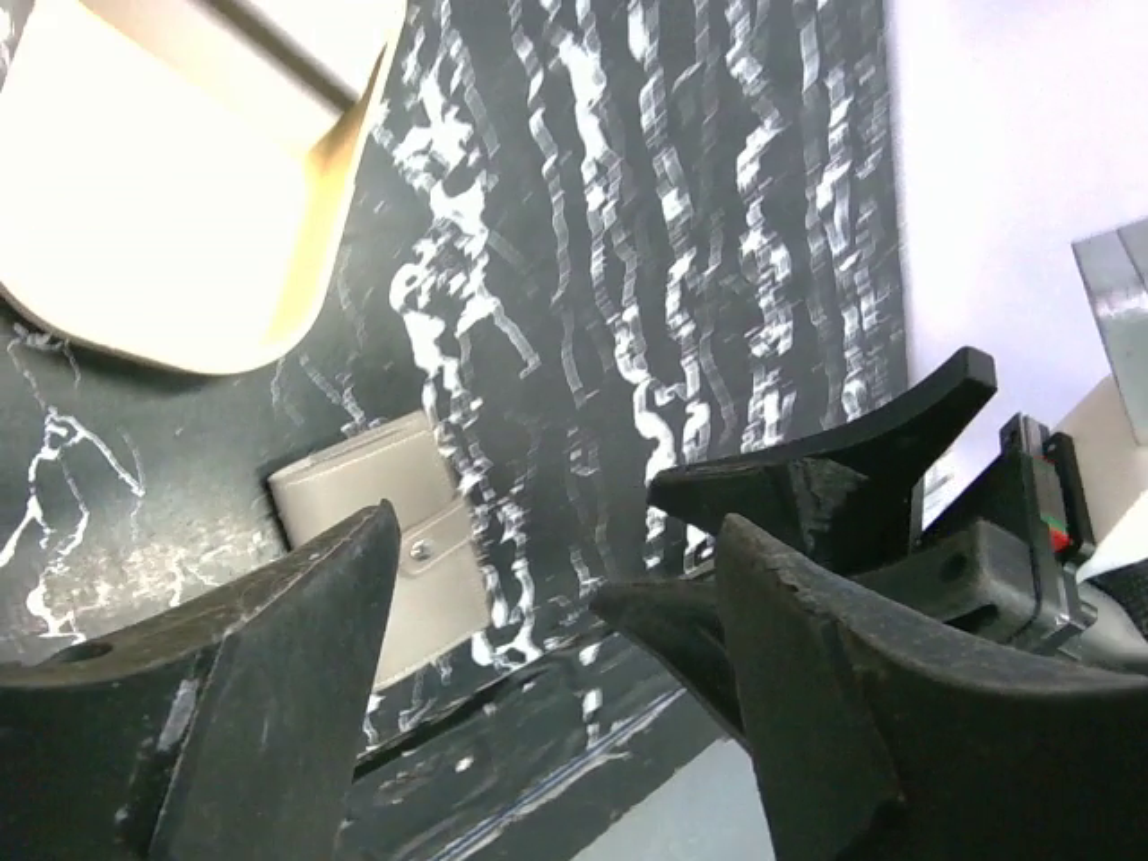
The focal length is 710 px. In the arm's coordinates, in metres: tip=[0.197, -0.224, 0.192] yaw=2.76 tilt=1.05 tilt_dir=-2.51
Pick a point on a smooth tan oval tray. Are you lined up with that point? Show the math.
Smooth tan oval tray: pixel (169, 237)
Going straight down, the gripper lands at: (256, 466)
Gap right in the image ≈ -0.031 m
Gap up in the image ≈ 0.086 m
Image right, in the arm's axes = (cos(yaw), sin(yaw)) = (cos(2.76), sin(2.76)) = (-0.928, 0.372)
Image up, in the arm's axes = (-sin(yaw), cos(yaw)) = (-0.372, -0.928)
Move = gap right × image right + gap up × image up = -0.031 × (-0.928, 0.372) + 0.086 × (-0.372, -0.928) = (-0.003, -0.091) m
Goal = tip + move = (0.197, -0.224) + (-0.003, -0.091) = (0.194, -0.315) m
Length of the move = √((-0.003)² + (-0.091)²) = 0.091 m
Lined up (within 0.02 m)? 0.091 ≥ 0.02, so no
